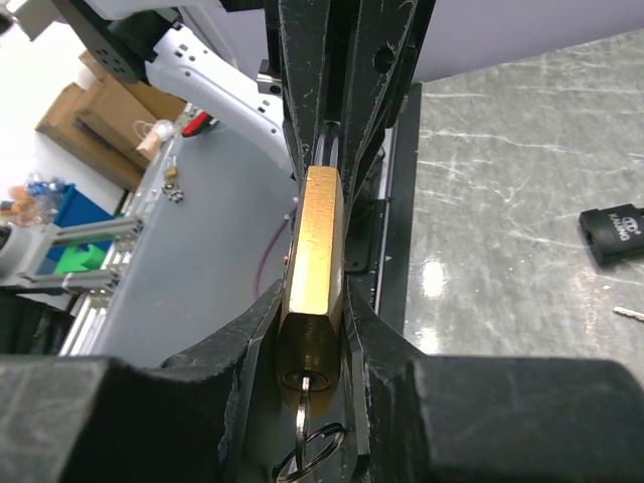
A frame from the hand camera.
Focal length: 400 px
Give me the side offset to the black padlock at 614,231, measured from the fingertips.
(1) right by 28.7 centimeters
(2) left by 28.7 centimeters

(1)

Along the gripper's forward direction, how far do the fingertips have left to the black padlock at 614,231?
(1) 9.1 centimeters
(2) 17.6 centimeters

(2)

